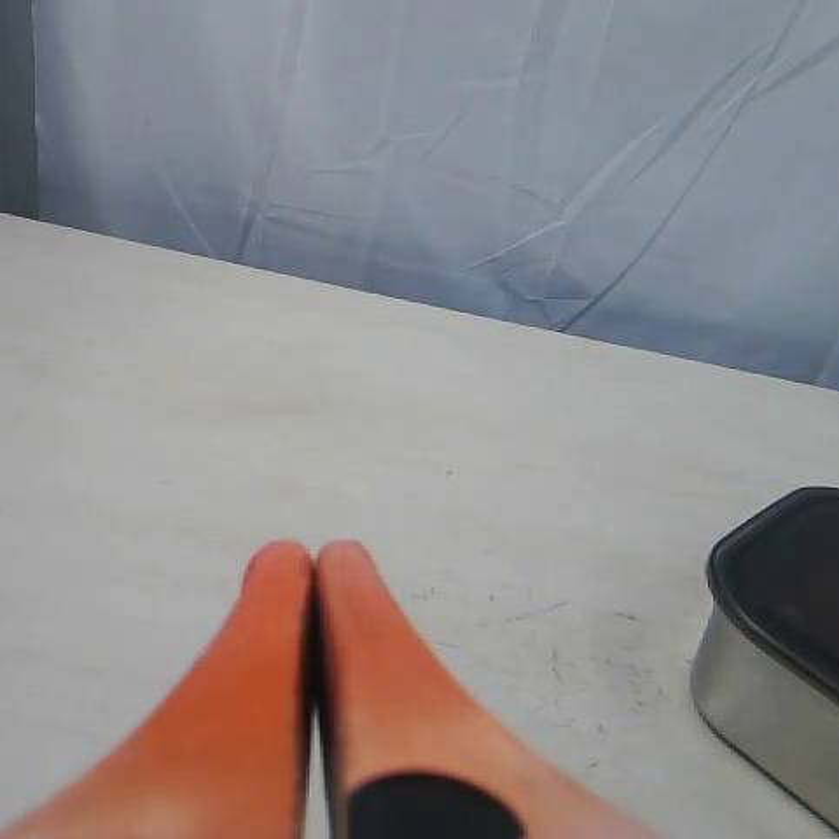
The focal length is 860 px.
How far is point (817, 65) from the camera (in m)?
0.638
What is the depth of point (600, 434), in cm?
57.0
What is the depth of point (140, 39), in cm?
69.9
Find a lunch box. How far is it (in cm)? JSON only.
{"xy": [769, 708], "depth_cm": 33.7}
